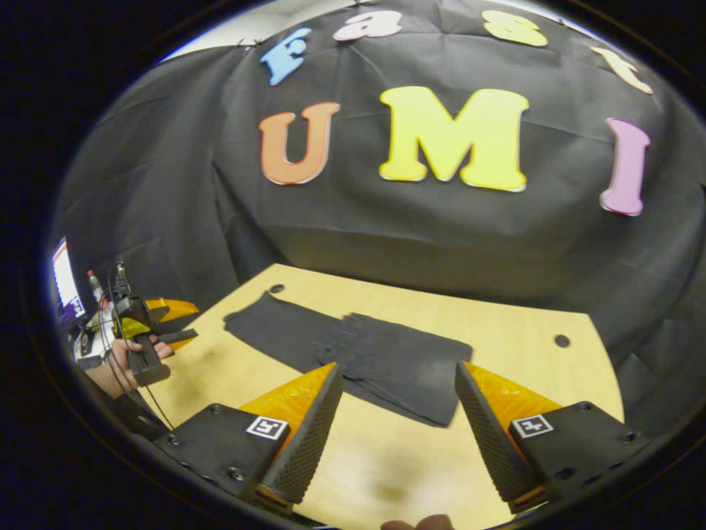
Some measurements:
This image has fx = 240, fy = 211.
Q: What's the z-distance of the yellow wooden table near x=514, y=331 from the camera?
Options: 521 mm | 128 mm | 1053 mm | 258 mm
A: 521 mm
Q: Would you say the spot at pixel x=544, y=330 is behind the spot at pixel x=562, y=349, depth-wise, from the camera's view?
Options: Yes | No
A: Yes
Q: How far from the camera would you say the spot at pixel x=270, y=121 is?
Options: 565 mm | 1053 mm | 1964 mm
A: 565 mm
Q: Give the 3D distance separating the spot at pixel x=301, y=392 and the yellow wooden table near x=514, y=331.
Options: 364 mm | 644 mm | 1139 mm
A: 644 mm
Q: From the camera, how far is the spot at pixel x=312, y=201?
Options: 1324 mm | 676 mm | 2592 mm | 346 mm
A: 676 mm
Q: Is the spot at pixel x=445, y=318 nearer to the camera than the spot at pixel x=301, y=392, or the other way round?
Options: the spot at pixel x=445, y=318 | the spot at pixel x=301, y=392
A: the spot at pixel x=301, y=392
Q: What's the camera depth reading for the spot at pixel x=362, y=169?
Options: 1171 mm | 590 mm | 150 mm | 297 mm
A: 590 mm
